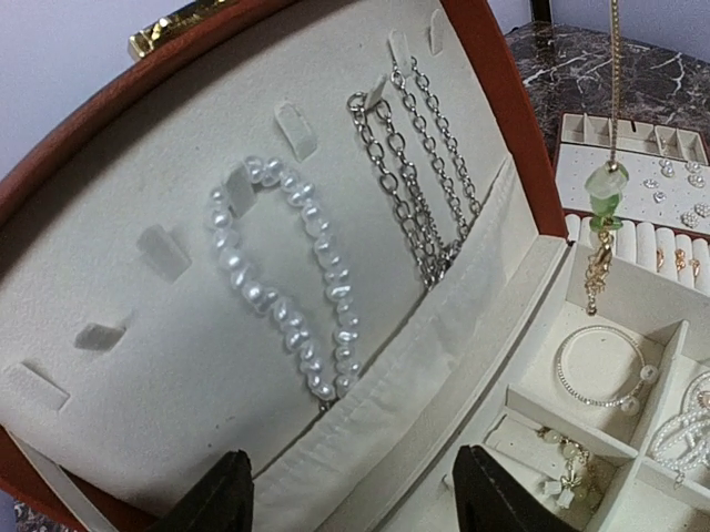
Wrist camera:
The spot at (16, 211) or the spot at (606, 446), farther from camera?
spot at (606, 446)

depth of the spot at (369, 262)
Answer in millimetres.
131

what is distance of the spot at (488, 392) to the camera
Answer in millimetres.
158

Give the depth of the spot at (564, 300) relative to the camera. Answer in millimetres.
221

